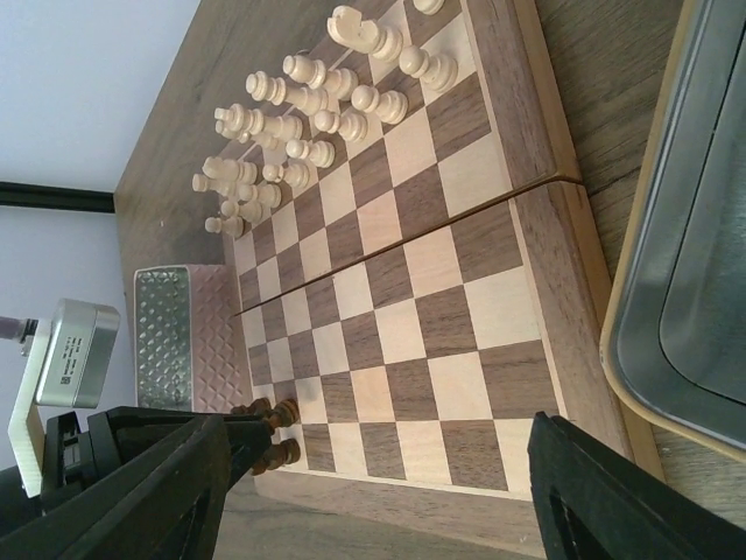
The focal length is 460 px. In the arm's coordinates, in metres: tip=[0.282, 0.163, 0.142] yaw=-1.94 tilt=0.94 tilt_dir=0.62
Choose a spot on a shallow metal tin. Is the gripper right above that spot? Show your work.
Shallow metal tin: pixel (688, 233)
Spot straight below the gripper: (594, 380)
Gap right in the picture ≈ 0.024 m
Gap up in the picture ≈ 0.052 m
Picture right, in the arm's axes = (cos(yaw), sin(yaw)) = (cos(-1.94), sin(-1.94)) = (-0.361, -0.933)
Picture up, in the arm's axes = (-sin(yaw), cos(yaw)) = (0.933, -0.361)
Move = gap right · picture right + gap up · picture up = 0.024 · (-0.361, -0.933) + 0.052 · (0.933, -0.361) = (0.040, -0.041) m
New position = tip + move = (0.282, 0.163) + (0.040, -0.041) = (0.322, 0.122) m
Length of the move = √(0.040² + (-0.041)²) = 0.057 m
Lined up (within 0.02 m)? 0.057 ≥ 0.02, so no
